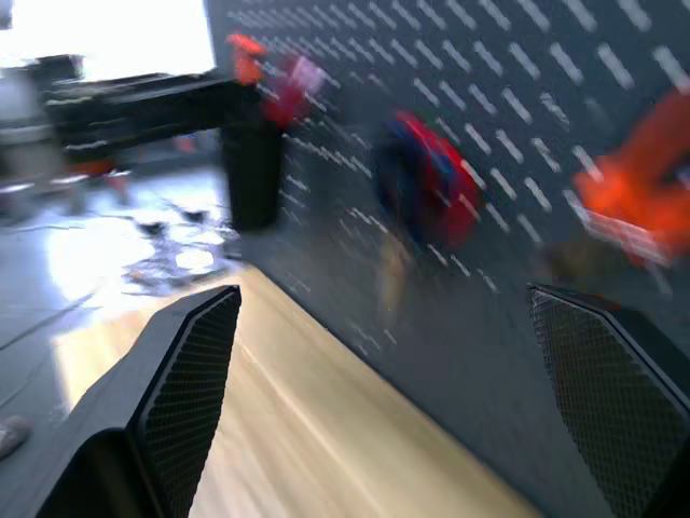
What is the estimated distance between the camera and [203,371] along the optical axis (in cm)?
7.9

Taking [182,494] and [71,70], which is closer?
[182,494]

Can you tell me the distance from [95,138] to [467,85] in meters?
0.201

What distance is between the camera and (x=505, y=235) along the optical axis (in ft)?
0.835

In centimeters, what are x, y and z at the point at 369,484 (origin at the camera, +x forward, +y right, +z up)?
(35.8, 2.5, -19.1)

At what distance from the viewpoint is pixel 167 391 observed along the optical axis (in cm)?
6.5

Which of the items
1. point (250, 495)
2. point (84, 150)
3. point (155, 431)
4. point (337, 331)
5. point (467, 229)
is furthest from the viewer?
point (337, 331)

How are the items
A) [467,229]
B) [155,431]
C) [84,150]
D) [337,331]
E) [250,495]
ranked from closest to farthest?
1. [155,431]
2. [84,150]
3. [467,229]
4. [250,495]
5. [337,331]

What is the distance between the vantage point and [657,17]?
16.4cm

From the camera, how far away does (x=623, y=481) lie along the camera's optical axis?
0.232ft

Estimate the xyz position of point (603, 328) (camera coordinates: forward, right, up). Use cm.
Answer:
(7.5, 4.7, -1.2)

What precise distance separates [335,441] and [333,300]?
6.03 inches

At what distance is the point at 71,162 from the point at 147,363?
19.0 cm

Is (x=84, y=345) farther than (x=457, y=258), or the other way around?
(x=84, y=345)

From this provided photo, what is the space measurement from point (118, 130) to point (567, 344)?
226mm

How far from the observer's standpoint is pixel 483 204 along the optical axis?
25.7 centimetres

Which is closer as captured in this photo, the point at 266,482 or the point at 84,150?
the point at 84,150

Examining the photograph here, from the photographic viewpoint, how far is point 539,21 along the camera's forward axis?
0.198m

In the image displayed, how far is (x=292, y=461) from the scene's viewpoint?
0.377 m

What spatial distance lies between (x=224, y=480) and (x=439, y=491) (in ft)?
0.598

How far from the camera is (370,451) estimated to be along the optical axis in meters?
0.383

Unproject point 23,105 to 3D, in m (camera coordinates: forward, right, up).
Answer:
(0.199, -0.150, 0.073)

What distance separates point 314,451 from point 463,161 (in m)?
0.285
